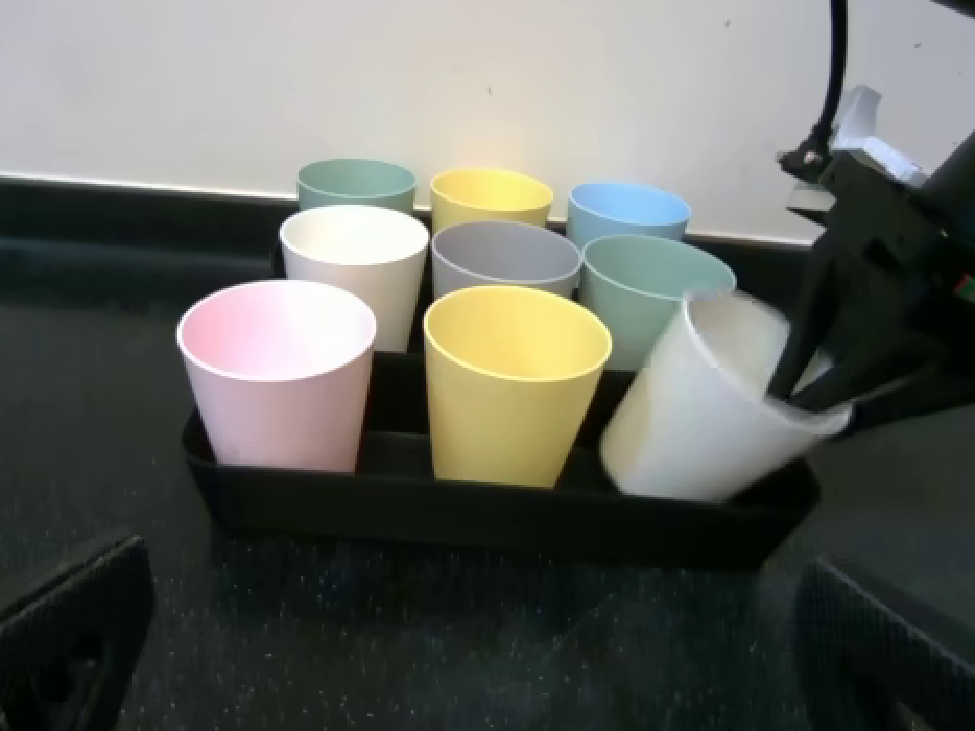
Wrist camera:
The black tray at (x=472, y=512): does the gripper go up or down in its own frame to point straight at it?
down
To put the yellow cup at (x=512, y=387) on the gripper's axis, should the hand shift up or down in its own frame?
down
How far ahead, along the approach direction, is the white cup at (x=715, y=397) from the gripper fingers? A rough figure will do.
16 cm
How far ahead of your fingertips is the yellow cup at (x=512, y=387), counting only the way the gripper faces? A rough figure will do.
15 cm
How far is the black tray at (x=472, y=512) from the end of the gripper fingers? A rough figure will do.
18 cm
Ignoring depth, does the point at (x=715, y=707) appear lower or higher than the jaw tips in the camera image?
lower
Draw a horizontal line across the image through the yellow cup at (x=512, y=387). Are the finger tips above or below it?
below
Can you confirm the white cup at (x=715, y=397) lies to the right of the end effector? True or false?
true
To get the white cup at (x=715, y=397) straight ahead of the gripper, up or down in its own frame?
down
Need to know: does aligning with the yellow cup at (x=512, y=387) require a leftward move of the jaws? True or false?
false
